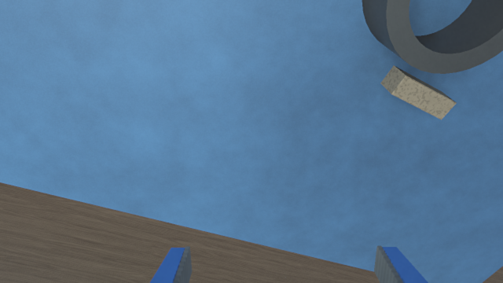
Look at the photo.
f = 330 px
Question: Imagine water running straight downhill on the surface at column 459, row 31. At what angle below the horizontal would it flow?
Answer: approximately 90 deg

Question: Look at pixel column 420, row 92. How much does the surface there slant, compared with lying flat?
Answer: approximately 0 deg

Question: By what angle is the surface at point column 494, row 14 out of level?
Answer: approximately 90 deg

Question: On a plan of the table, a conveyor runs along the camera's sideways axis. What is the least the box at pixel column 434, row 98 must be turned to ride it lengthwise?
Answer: approximately 27 deg

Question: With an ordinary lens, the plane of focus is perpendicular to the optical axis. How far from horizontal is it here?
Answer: approximately 33 deg

